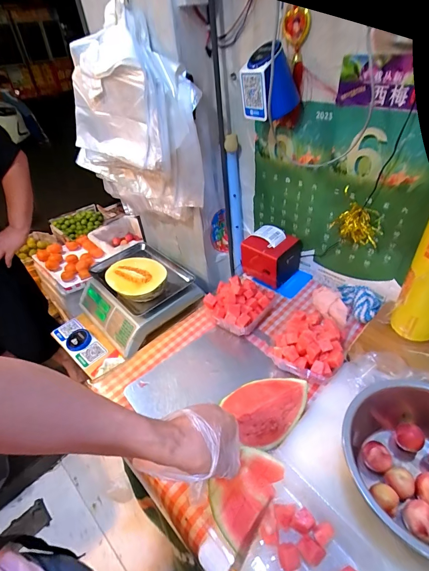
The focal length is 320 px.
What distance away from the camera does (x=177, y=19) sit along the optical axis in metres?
0.659

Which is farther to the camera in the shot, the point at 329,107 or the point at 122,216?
the point at 122,216

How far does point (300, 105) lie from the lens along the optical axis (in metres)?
0.701

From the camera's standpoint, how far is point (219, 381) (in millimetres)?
702

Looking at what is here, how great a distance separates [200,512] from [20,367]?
386 millimetres

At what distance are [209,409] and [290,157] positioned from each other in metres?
0.643

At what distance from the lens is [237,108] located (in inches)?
32.97

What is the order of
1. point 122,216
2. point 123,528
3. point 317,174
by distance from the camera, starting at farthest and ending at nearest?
point 122,216 > point 123,528 > point 317,174

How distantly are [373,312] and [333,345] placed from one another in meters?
0.180

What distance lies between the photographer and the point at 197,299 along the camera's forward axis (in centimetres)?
106.9

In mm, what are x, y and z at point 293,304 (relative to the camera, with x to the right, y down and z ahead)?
(213, 51, 855)

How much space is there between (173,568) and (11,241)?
119.6cm

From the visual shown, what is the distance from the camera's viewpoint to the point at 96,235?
1.802 meters

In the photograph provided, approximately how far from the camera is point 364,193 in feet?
2.365

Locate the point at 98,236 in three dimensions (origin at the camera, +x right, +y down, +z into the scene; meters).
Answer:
(-0.658, -0.279, 1.788)

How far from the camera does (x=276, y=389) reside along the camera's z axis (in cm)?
57.6

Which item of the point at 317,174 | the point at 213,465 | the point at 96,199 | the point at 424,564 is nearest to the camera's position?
the point at 213,465

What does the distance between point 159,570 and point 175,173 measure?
49.59 inches

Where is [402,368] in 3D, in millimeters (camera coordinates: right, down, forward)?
(336, 149, 567)

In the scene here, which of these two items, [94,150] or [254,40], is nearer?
[254,40]

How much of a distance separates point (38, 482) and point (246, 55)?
171.7 centimetres

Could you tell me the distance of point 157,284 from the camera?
36.09 inches

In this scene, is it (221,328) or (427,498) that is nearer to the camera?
(427,498)
